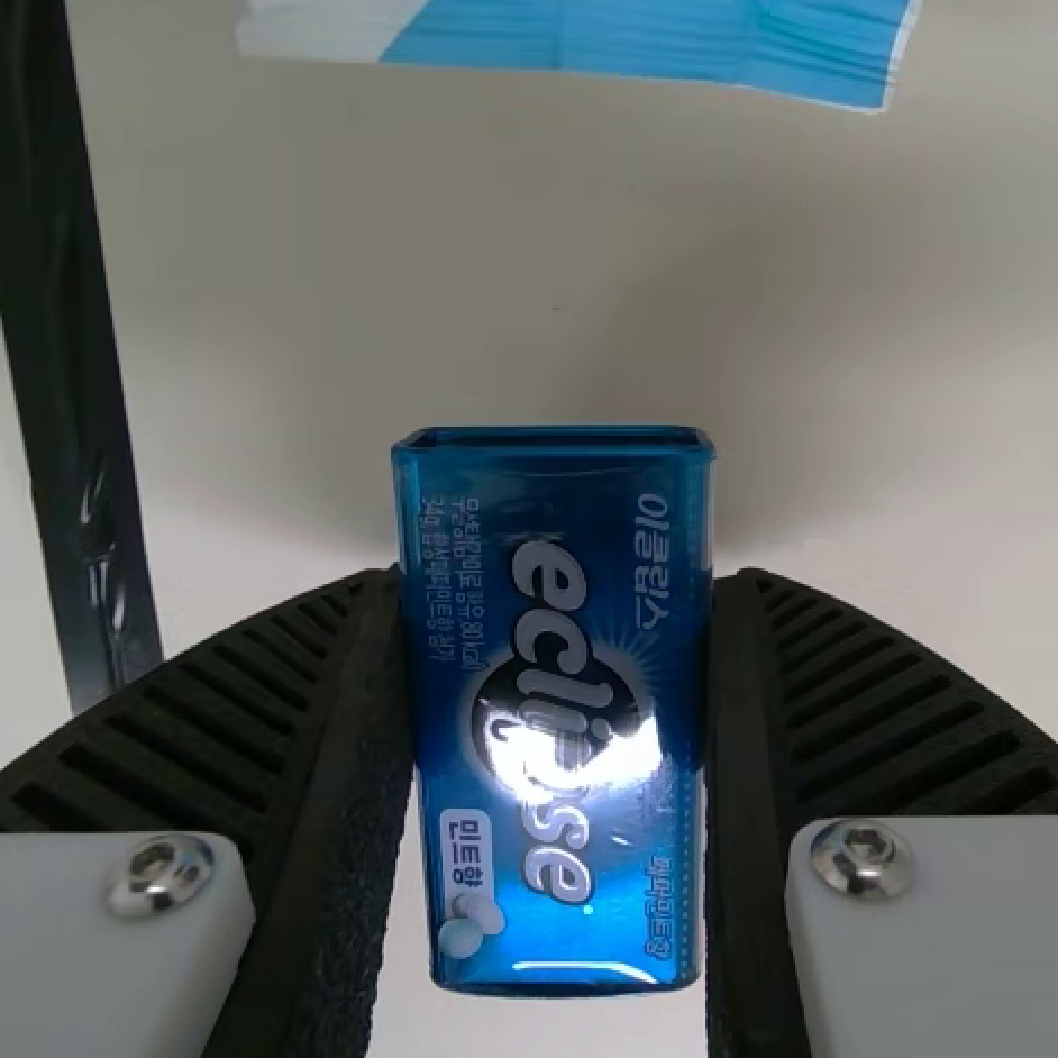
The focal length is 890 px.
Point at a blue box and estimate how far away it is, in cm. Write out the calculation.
Position in the image: (562, 787)
Opposite edges: (552, 427), (552, 996)
Apparent size = 996 - 427 = 569 px
Real size ≈ 7.4 cm
Depth = focal length * real size / apparent size = 890 * 7.4 / 569 = 11.6 cm
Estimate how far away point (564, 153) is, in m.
0.143
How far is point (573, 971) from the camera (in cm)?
11.5
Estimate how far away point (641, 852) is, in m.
0.112
